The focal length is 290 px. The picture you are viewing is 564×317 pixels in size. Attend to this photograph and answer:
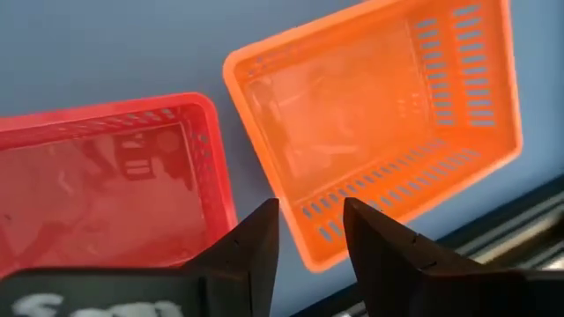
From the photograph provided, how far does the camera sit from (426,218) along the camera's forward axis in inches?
9.08

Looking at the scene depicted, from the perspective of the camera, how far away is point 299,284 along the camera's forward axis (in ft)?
0.66

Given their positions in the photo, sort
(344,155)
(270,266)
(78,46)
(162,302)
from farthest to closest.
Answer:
(344,155) > (78,46) > (270,266) > (162,302)

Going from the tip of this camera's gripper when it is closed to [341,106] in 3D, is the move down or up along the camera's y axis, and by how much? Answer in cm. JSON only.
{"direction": "up", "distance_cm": 5.3}

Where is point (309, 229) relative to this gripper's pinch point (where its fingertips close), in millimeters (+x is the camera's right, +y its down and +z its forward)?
(5, 23, 58)

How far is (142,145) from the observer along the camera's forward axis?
0.496 ft

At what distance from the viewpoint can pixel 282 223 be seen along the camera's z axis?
0.19 metres

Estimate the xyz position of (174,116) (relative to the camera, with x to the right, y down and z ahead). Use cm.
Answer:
(-5.3, -2.1, 14.0)

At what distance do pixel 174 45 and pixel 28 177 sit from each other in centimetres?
9.7

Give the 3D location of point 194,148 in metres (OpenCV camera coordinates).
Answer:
(-0.048, -0.006, 0.155)

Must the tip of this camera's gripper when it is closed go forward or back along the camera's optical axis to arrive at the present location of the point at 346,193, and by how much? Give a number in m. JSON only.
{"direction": "forward", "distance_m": 0.079}

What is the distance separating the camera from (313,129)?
0.596 ft

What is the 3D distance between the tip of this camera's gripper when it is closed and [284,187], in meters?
0.07

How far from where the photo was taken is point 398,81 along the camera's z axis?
0.20m

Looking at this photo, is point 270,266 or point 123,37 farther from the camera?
point 123,37

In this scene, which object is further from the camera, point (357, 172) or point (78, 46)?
point (357, 172)

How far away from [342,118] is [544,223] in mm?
233

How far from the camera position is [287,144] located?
17.8 cm

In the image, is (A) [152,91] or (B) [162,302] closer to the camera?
(B) [162,302]

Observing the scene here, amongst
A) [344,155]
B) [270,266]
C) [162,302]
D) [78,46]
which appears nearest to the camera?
[162,302]

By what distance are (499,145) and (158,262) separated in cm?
22.4

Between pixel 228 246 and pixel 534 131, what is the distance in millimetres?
308

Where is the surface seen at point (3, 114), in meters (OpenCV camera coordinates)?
(-0.131, -0.021, 0.133)

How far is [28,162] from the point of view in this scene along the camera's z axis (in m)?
0.14

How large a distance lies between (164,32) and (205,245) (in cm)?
12.2

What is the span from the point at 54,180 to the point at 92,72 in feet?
0.19

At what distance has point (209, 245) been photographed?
17.2 cm
